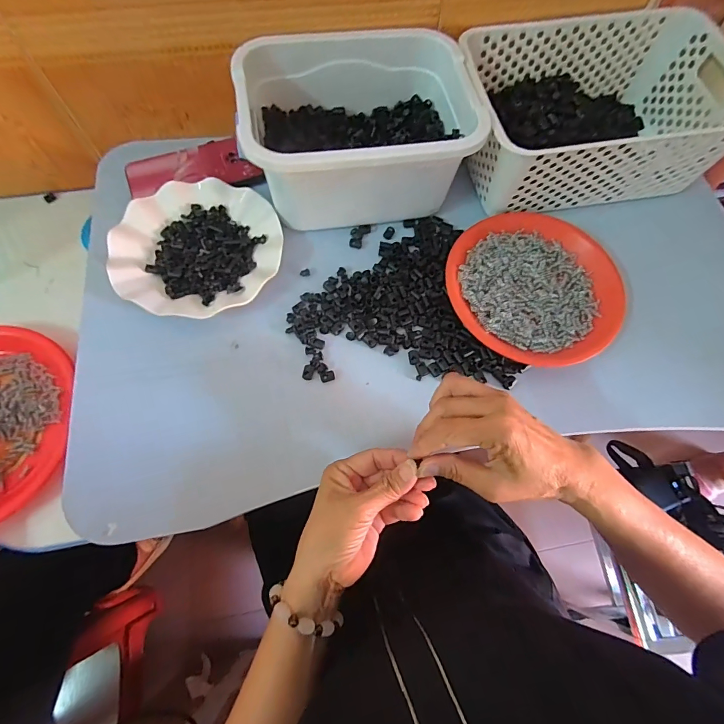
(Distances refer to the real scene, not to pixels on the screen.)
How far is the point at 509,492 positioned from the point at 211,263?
0.38 metres

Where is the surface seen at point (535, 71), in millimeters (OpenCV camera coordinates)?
(225, -377, 494)

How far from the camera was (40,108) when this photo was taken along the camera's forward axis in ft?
1.46

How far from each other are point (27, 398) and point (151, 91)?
0.39 metres

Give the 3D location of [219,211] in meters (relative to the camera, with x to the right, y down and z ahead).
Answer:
(-0.170, -0.180, 0.457)

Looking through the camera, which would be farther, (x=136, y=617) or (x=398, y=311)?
(x=136, y=617)

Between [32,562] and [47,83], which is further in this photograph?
[32,562]

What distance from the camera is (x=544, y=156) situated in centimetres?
39.5

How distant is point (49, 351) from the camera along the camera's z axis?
1.441ft

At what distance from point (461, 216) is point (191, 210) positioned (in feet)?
1.09

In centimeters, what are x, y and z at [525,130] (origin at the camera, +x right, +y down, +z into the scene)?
(20.0, -28.5, 46.8)

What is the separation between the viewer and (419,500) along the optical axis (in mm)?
304

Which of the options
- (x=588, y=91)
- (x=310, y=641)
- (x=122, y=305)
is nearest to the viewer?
(x=310, y=641)

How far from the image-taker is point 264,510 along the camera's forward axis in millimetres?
560

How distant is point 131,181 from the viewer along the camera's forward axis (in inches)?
18.25

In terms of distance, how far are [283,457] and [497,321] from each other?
271mm

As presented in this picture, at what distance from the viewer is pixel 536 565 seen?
47.6 centimetres

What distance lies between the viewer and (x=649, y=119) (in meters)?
0.53

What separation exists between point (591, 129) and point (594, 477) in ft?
1.47

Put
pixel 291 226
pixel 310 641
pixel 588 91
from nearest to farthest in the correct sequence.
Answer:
pixel 310 641 < pixel 291 226 < pixel 588 91

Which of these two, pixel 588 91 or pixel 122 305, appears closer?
pixel 122 305

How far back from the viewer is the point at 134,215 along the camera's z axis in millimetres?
433

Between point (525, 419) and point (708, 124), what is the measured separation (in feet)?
1.57
